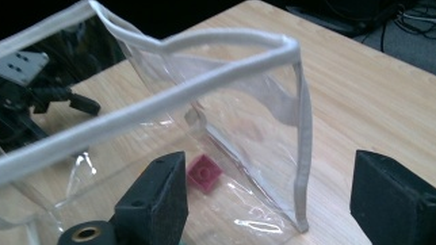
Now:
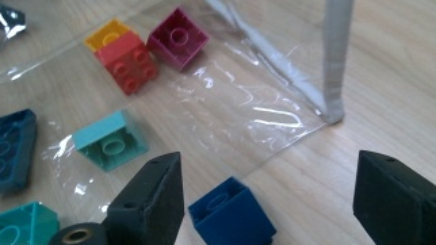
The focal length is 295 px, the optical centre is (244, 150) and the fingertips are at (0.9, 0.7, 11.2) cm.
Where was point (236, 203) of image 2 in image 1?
out of view
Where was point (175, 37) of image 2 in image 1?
[201, 173]
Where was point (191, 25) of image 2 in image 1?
[212, 164]
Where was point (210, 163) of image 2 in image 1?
out of view
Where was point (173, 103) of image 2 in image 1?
[199, 215]
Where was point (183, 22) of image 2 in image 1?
[207, 163]
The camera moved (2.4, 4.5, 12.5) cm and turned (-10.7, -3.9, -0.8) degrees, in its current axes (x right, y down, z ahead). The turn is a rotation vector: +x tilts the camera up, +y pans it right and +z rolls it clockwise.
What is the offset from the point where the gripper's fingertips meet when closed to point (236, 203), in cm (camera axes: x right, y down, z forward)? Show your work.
Same point in image 1: out of view, so can't triangulate
Depth by eye ≈ 13.9 cm
Right of the camera = (x - centre x) × depth / focal length = (236 - 244) × 13.9 / 295 = -0.4 cm
Down from the camera = (y - centre y) × depth / focal length = (203 - 150) × 13.9 / 295 = 2.5 cm
Offset = (right, down, depth) - fingertips = (-0.4, 2.5, 13.9) - (0.9, 0.7, 11.2) = (-1.3, 1.8, 2.7) cm
Is that point where the fingertips would close? no
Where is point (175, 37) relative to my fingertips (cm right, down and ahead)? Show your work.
Same point in image 1: (201, 173)
Lens distortion: small
Without the rotation = (201, 173) rotated by (10.7, 3.9, 0.8) degrees = (221, 117)
Disparity in y = 117 - 37 = 80 px
Pixels from centre = 117 - 150 = -33 px
Depth = (focal length × move down - pixels from centre × move ahead) / disparity = (295 × 4.5 - (-33) × 12.5) / 80 = (1327.5 - (-412.5)) / 80 = 1740 / 80 = 21.8 cm
Right of the camera = (x - centre x) × depth / focal length = (175 - 244) × 21.8 / 295 = -5.1 cm
Down from the camera = (y - centre y) × depth / focal length = (37 - 150) × 21.8 / 295 = -8.4 cm
Offset = (right, down, depth) - fingertips = (-5.1, -8.4, 21.8) - (0.9, 0.7, 11.2) = (-6.0, -9.1, 10.6) cm
Is that point where the fingertips would close? no
